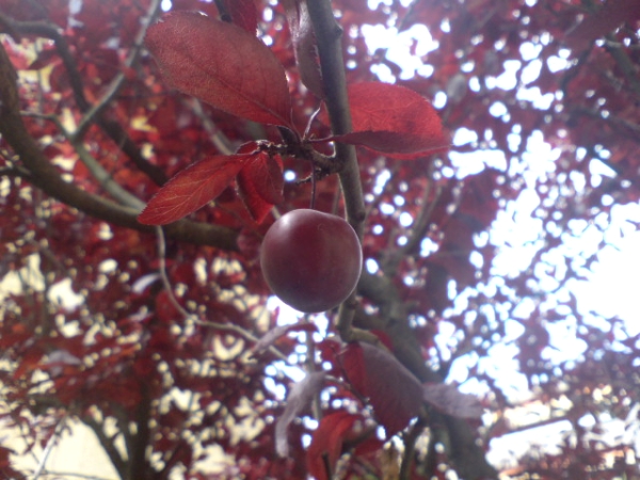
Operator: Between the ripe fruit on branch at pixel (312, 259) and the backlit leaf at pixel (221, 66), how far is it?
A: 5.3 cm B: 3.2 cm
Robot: A
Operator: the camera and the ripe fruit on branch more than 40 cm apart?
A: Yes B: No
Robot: B
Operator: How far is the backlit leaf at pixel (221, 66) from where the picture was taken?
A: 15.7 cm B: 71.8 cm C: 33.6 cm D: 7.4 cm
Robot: A
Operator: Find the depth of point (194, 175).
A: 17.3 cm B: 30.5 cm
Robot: A
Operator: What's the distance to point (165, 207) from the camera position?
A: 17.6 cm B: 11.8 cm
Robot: A
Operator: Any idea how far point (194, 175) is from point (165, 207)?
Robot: 1.2 cm.
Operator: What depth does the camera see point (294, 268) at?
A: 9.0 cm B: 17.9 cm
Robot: B
